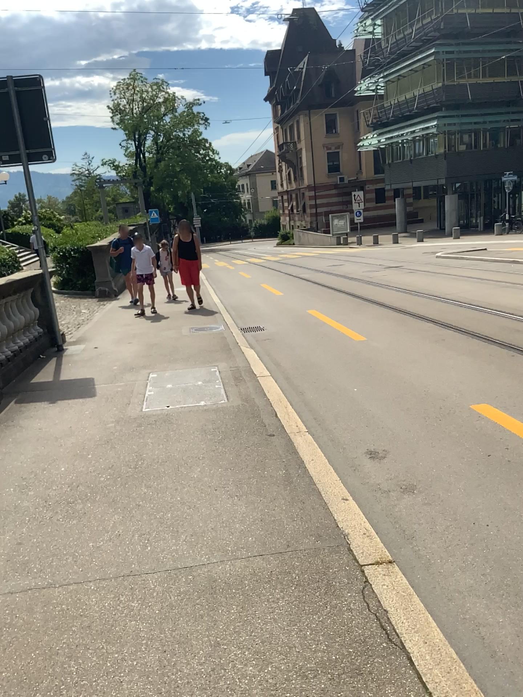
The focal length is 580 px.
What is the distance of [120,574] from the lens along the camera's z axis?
100 inches

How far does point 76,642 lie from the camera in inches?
84.1

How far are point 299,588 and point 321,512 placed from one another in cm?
65

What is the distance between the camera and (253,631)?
6.93 feet

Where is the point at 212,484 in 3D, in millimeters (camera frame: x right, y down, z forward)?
(-278, 836, 3381)

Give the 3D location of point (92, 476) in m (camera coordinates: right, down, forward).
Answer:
(-1.04, 0.84, 3.62)

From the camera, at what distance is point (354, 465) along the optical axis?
3740mm

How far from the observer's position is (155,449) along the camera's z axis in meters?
4.03

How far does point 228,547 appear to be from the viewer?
2.69 meters

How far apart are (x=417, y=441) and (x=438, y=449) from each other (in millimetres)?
193

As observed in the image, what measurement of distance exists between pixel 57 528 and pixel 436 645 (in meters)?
1.92

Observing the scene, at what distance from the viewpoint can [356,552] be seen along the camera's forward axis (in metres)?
2.56

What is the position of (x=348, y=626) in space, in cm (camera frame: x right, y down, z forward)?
(32, 104, 211)

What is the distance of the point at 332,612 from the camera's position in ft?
7.18

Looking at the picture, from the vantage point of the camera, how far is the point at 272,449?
3.83 meters

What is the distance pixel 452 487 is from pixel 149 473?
1.80 metres

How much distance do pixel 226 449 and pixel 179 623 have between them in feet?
5.76
